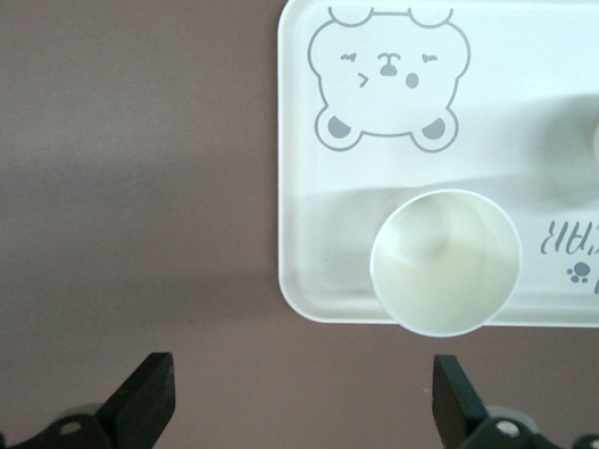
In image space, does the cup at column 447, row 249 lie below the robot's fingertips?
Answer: No.
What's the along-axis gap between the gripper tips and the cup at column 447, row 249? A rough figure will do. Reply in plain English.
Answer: Moving straight along its axis, the tool tip reaches the level of the cup at column 447, row 249 after 0.14 metres.
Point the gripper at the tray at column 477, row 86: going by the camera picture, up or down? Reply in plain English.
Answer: Per the wrist feed, pointing the jaws at the tray at column 477, row 86 needs a move up.
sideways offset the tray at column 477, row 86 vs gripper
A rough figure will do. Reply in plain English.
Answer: The lateral shift required before the jaws line up with the tray at column 477, row 86 is 0.11 metres right.
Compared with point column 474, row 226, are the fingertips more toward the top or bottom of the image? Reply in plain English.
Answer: The fingertips are closer to the bottom edge than point column 474, row 226.
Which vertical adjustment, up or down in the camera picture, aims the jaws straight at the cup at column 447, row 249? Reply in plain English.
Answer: As shown by the wrist cam, the gripper reaches the cup at column 447, row 249 in aim by moving up.
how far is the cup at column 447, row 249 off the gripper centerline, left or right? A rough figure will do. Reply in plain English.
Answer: The sideways correction needed to align the end effector with the cup at column 447, row 249 is 0.09 metres right.
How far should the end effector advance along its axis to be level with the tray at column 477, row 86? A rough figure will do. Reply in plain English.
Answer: The tray at column 477, row 86 lies ahead of the gripper tips, along the gripper axis, by 0.13 metres.
